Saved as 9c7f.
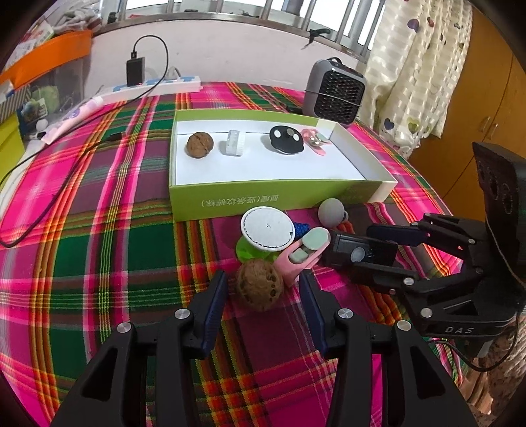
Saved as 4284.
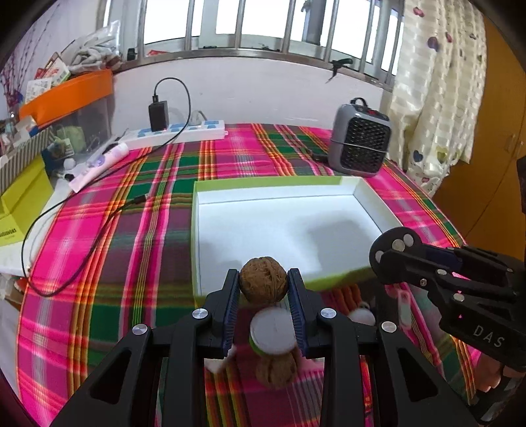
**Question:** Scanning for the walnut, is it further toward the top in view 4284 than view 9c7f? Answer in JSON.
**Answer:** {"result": "no"}

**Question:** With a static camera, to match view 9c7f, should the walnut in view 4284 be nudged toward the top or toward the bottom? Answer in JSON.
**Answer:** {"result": "toward the top"}

